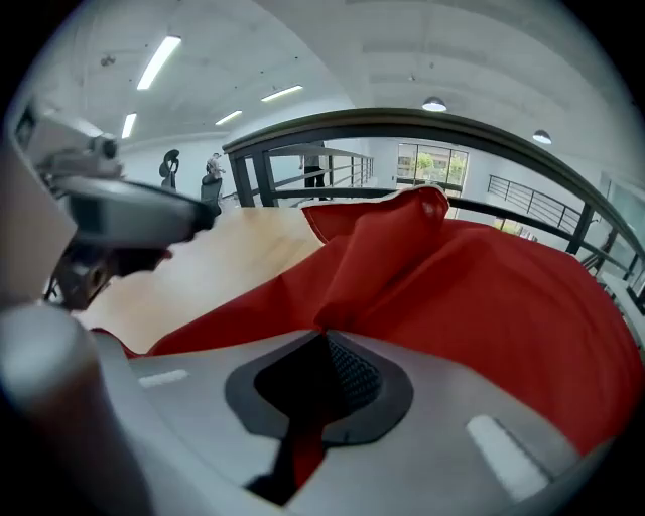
I'd like to know the distance between the spot at (x=416, y=287) and the spot at (x=373, y=247). (in inches) Return JSON.
=> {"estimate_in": 2.5}
i need the depth for the spot at (x=297, y=339)
(in inches) Return JSON.
=> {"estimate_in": 3.6}
What is the Euclidean distance between the spot at (x=232, y=262) and the spot at (x=297, y=339), in inches? Return JSON.
=> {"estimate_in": 7.7}
Not the pixel distance, the real one: how far is the spot at (x=428, y=284) from the spot at (x=298, y=340), in inches? Return JSON.
=> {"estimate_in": 5.6}
Distance of the spot at (x=232, y=262) from the lens, in inches? Return JSON.
=> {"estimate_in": 9.0}
what is distance of the spot at (x=298, y=340) to the camera
(in inches) Return JSON.
=> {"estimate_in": 3.6}
How far away does the spot at (x=416, y=287) sit from the point where this was shot, in inches? Return JSON.
=> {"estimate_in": 5.6}
How far does the camera sit from the spot at (x=373, y=247), in inches? Return JSON.
=> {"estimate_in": 5.5}
